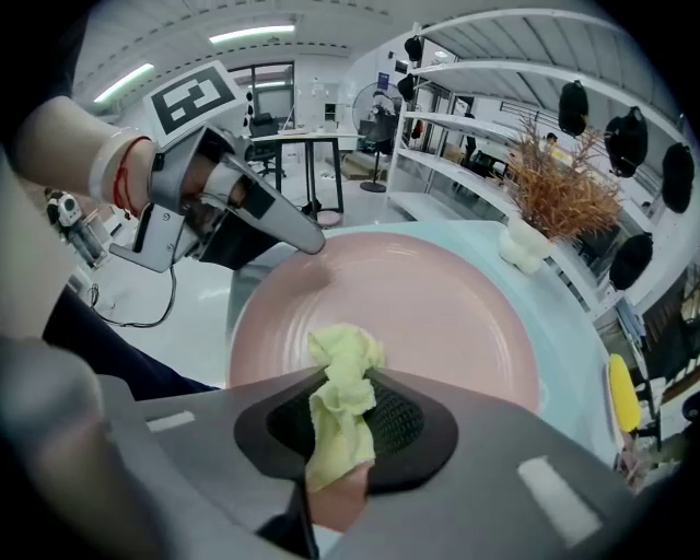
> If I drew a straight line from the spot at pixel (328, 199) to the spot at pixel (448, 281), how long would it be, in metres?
1.970 metres.
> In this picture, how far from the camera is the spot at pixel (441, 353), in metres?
0.128 metres.
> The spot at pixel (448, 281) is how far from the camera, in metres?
0.168 metres.
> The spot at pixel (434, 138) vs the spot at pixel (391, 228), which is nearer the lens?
The spot at pixel (391, 228).
